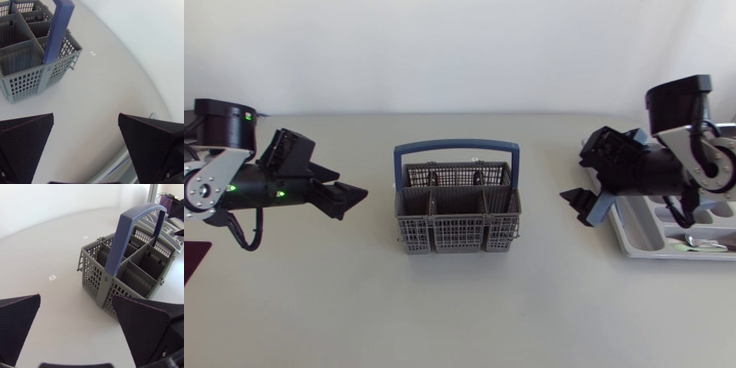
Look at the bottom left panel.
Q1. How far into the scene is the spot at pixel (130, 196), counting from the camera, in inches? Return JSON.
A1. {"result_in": 35.0}

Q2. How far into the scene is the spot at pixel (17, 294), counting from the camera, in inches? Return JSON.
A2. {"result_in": 10.2}

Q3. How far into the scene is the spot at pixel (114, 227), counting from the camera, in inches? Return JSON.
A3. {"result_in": 21.4}

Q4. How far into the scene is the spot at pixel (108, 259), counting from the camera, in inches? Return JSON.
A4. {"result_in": 6.5}

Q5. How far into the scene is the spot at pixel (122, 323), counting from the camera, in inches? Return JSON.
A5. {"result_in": 3.5}

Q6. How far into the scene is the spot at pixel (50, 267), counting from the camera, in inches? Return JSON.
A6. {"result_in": 13.1}

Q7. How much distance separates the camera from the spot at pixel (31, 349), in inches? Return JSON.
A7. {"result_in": 7.1}

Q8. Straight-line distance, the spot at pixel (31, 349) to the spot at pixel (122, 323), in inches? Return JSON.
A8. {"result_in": 8.1}

